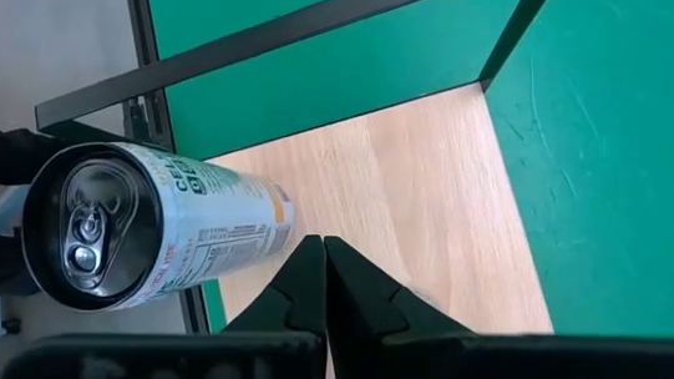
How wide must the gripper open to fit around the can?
4.8 cm
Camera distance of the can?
12.1 cm
